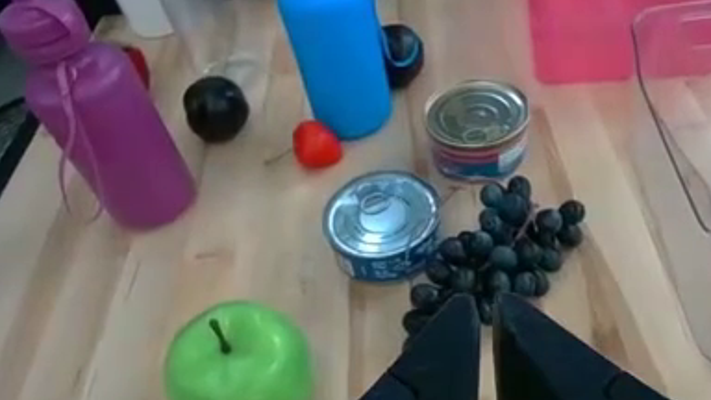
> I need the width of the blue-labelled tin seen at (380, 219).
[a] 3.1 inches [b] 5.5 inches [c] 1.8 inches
[a]
